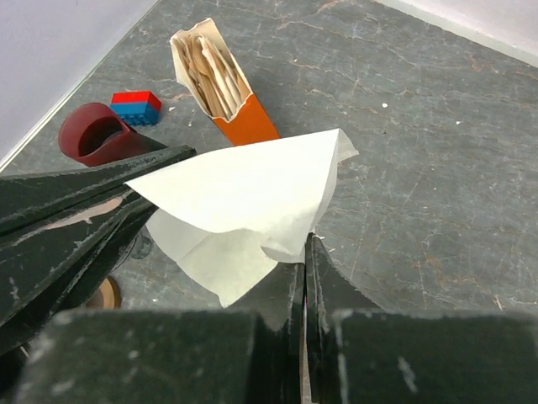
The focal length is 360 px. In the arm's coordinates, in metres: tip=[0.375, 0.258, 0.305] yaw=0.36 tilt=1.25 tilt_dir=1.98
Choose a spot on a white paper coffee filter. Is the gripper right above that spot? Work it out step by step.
White paper coffee filter: pixel (241, 188)
Spot straight below the gripper: (306, 244)
Offset right in the image ≈ -0.015 m
Offset up in the image ≈ 0.011 m
Image right, in the arm's axes = (cos(yaw), sin(yaw)) = (cos(0.36), sin(0.36)) = (0.936, 0.352)
Image up, in the arm's axes = (-sin(yaw), cos(yaw)) = (-0.352, 0.936)
Move = offset right × image right + offset up × image up = -0.015 × (0.936, 0.352) + 0.011 × (-0.352, 0.936) = (-0.018, 0.005) m
Goal = tip + move = (0.375, 0.258) + (-0.018, 0.005) = (0.357, 0.263) m
Distance to move = √((-0.018)² + 0.005²) = 0.019 m
Lined up (within 0.02 m)? 0.019 < 0.02, so yes
